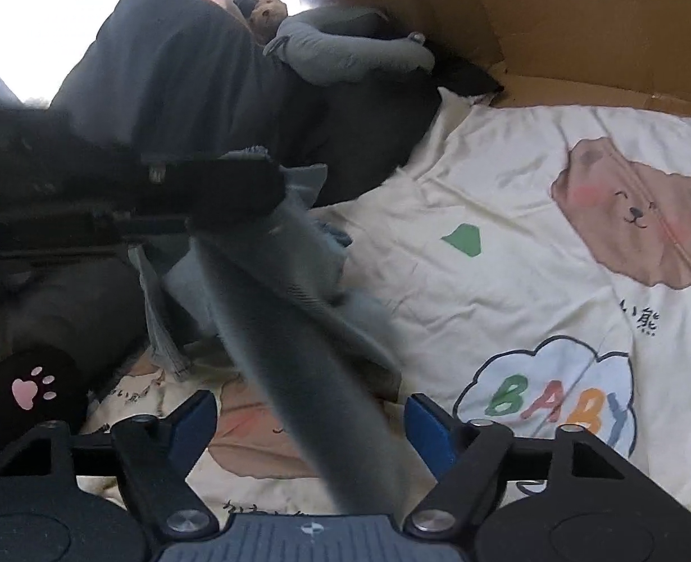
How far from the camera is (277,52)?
0.643 m

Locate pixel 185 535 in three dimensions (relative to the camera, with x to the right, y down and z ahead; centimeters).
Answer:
(-2.3, 3.7, 4.9)

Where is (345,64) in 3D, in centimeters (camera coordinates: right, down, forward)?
(0.5, -34.4, 60.2)

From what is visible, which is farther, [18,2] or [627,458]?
[18,2]

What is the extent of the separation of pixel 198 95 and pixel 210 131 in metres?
0.067

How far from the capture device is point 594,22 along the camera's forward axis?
1.500ft

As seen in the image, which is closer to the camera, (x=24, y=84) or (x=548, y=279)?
(x=548, y=279)

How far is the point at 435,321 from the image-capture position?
1.323ft

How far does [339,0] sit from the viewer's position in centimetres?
72.0

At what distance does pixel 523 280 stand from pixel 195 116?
1.823ft

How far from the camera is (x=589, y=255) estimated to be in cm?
35.6

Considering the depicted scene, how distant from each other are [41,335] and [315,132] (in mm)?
556

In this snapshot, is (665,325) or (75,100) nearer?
(665,325)

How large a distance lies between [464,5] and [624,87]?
31.4 centimetres

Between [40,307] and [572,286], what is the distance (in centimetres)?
73.5

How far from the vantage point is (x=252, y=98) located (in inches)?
25.69

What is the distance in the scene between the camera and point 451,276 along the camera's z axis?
16.91 inches

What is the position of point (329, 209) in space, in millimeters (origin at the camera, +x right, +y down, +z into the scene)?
(-22, -102, 593)

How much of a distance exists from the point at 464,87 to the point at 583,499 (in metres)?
0.704

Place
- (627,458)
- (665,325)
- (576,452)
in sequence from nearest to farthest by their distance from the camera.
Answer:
(576,452) → (627,458) → (665,325)

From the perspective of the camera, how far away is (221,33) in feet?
2.057

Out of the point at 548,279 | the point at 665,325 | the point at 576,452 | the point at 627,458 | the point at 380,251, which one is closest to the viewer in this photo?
the point at 576,452

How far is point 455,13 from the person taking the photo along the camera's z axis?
2.092 ft
